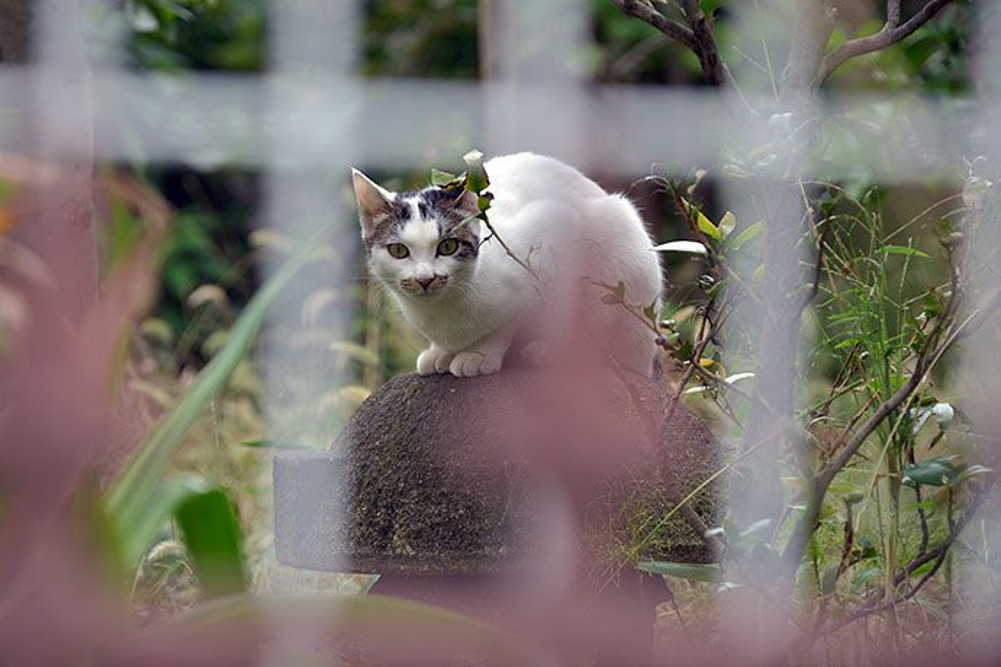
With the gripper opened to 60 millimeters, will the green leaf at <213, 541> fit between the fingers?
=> yes
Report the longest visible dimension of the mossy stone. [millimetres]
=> Best guess, 375 millimeters.
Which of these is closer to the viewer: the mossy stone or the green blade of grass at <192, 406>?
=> It's the green blade of grass.
